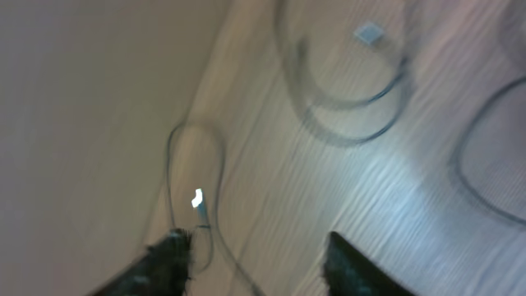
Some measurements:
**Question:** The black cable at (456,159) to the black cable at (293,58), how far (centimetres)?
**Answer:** approx. 27.7 centimeters

